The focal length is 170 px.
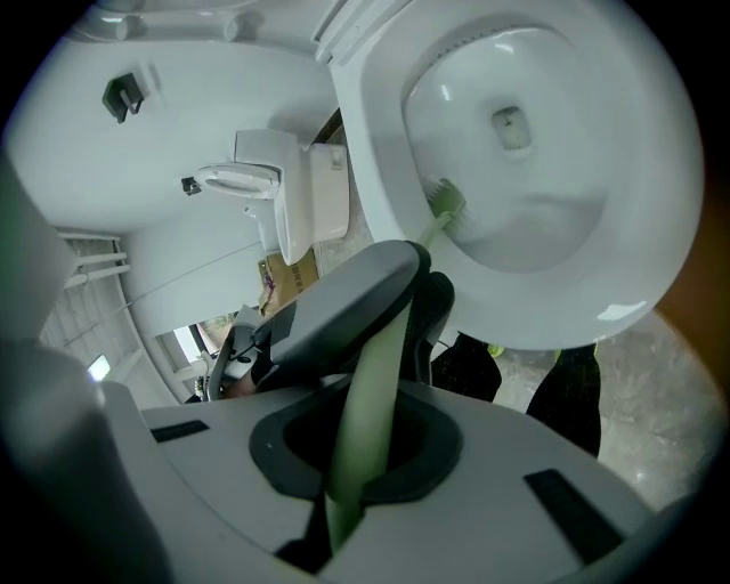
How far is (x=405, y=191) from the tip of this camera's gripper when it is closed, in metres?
0.220

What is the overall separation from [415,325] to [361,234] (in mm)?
1086

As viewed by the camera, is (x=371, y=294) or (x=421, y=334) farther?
(x=421, y=334)

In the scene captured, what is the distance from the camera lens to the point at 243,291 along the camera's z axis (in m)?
2.612

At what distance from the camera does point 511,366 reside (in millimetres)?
459

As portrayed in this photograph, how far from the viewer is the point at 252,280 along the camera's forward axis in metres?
2.651

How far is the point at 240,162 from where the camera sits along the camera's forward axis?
2.100ft

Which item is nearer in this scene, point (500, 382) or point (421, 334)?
point (421, 334)

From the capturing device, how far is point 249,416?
0.051 meters

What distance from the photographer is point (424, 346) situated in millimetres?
99

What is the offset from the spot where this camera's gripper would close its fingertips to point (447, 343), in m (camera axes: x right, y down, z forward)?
(0.384, 0.186, 0.587)

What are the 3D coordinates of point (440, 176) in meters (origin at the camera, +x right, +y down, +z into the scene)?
(0.135, -0.193, 0.249)

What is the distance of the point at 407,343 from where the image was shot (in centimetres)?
9.9

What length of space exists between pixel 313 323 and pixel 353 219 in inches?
45.97

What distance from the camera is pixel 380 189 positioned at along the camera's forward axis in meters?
0.197

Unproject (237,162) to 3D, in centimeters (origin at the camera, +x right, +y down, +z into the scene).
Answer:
(-62.0, -63.6, 63.5)

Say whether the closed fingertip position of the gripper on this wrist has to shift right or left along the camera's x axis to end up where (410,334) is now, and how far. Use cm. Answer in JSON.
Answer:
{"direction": "right", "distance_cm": 3.6}

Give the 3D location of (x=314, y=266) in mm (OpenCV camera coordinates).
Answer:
(-532, -258, 1883)

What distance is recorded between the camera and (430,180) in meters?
0.243

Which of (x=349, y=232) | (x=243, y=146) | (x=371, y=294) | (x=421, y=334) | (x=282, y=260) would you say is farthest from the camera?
(x=282, y=260)

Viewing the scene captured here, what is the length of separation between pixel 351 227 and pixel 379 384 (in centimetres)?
119.6

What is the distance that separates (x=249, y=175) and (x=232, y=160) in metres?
0.125

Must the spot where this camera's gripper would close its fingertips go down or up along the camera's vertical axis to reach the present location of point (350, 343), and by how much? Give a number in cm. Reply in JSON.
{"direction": "up", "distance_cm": 2.6}

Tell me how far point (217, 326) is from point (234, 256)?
131.6 cm

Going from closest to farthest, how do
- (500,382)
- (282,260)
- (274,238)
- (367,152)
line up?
(367,152)
(500,382)
(282,260)
(274,238)

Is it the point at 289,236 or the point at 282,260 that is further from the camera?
the point at 282,260

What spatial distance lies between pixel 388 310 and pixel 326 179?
1.143m
